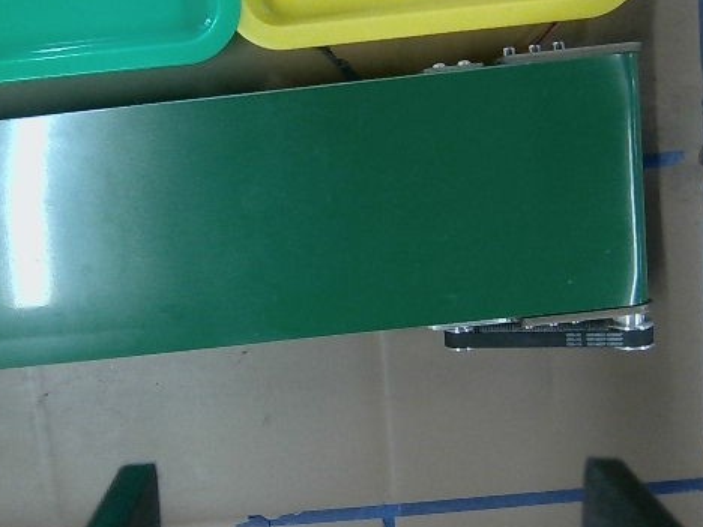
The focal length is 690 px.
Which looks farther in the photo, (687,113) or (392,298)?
(687,113)

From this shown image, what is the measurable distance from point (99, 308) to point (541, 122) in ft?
0.932

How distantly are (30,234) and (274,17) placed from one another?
204 mm

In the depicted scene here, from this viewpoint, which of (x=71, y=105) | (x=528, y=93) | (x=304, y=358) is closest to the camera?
(x=528, y=93)

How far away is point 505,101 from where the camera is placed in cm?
40.1

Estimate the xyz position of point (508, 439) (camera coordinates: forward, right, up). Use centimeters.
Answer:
(52.1, 11.4, -12.8)

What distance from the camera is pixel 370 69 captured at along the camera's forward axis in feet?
1.525

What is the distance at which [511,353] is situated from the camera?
508 mm

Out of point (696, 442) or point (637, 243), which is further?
point (696, 442)

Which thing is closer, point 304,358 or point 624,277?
point 624,277

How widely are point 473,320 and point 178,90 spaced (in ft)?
0.809

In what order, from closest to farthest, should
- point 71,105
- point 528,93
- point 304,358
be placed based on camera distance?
point 528,93 < point 71,105 < point 304,358

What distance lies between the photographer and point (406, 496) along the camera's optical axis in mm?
527

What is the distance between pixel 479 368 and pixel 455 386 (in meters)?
0.022

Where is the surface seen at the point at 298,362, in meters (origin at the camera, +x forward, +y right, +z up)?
(0.503, -0.038, -0.071)

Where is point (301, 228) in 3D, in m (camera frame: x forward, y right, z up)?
(0.411, -0.030, 0.021)

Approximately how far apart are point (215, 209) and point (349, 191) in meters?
0.080

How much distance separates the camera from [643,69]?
0.472 m

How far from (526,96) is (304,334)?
0.628ft

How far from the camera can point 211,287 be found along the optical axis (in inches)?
16.34

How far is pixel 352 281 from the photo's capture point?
1.372ft

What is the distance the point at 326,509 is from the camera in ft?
1.727

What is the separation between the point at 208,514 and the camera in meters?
0.523
